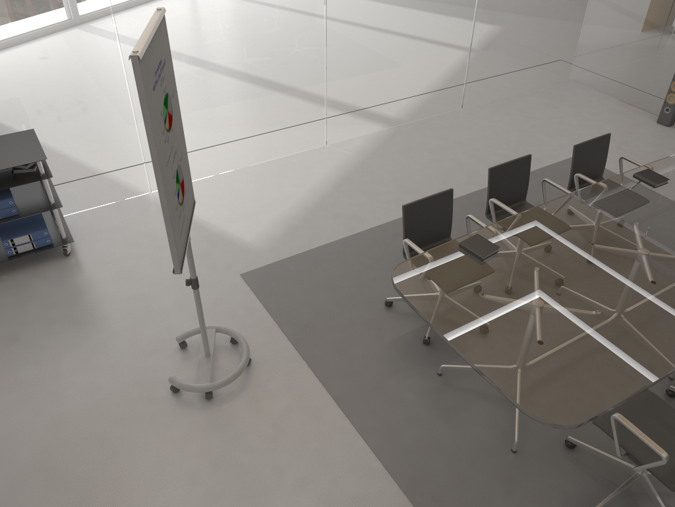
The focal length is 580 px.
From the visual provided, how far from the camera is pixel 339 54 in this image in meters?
5.67

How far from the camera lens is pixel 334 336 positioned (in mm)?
3941

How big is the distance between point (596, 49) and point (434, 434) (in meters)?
5.92

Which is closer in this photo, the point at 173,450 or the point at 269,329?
the point at 173,450

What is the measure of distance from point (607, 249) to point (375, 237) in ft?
6.10

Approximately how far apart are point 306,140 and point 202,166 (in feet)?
3.68

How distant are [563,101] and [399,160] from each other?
104 inches

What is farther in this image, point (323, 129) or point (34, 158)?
point (323, 129)

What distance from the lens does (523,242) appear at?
359 centimetres

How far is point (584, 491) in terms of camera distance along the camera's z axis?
3.06 metres

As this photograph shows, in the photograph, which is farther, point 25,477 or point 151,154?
point 25,477

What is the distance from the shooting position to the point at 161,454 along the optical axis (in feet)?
10.6

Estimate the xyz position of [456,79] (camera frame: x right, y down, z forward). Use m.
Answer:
(1.36, -1.98, 6.67)

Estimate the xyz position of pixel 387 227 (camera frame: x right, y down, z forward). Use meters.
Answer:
(0.43, -0.22, 4.97)

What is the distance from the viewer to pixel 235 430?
3.35 metres

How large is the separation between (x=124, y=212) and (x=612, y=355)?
158 inches

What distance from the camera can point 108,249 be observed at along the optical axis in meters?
4.70

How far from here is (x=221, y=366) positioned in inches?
147

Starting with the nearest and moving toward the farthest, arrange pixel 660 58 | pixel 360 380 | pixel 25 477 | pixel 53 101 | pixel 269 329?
pixel 25 477 < pixel 360 380 < pixel 269 329 < pixel 53 101 < pixel 660 58

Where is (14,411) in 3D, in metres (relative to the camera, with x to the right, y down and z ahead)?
(-1.90, 0.93, 3.43)

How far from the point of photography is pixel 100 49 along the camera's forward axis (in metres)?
4.52

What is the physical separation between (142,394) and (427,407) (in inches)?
67.7

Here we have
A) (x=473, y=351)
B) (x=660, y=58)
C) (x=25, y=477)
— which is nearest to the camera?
(x=473, y=351)
